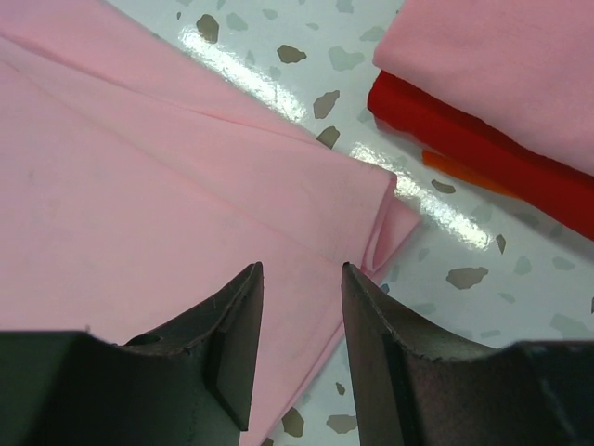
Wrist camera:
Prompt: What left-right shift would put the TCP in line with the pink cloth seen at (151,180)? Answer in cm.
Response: 11 centimetres left.

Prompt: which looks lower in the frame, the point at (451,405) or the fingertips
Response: The point at (451,405).

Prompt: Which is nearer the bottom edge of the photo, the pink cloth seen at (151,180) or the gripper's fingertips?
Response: The gripper's fingertips.

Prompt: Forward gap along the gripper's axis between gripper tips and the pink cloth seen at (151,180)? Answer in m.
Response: Roughly 0.11 metres.

